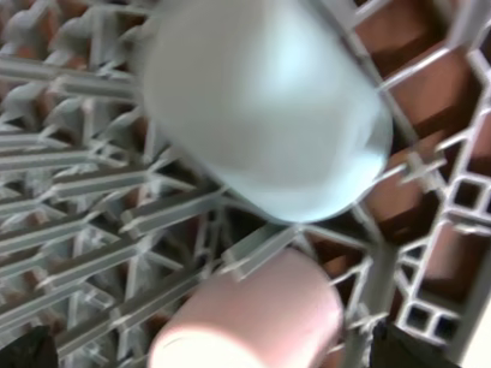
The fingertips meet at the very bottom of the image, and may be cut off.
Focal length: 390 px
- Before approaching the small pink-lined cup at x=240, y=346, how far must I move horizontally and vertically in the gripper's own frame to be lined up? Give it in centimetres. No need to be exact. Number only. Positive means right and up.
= (1, -3)
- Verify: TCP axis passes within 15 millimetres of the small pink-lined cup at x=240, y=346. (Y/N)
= N
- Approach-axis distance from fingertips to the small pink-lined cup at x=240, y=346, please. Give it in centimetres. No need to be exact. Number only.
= 4
